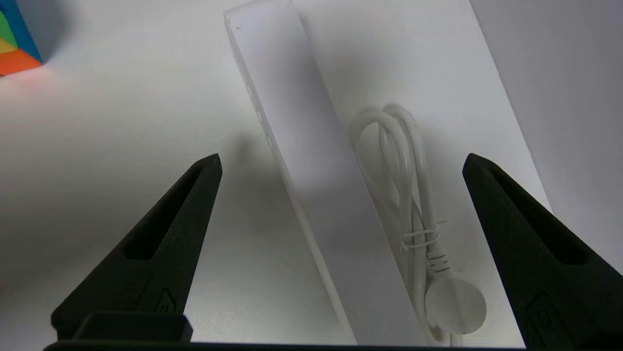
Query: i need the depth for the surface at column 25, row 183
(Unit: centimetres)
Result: About 15.4 centimetres from the camera.
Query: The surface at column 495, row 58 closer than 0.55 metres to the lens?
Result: yes
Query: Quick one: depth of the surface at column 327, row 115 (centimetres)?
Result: Maybe 14.7 centimetres.
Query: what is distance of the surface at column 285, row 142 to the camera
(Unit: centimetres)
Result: It's 14.3 centimetres away.
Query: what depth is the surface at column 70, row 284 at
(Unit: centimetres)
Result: 15.7 centimetres or so.
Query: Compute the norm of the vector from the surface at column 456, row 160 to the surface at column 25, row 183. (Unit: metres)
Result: It comes to 0.255 metres.
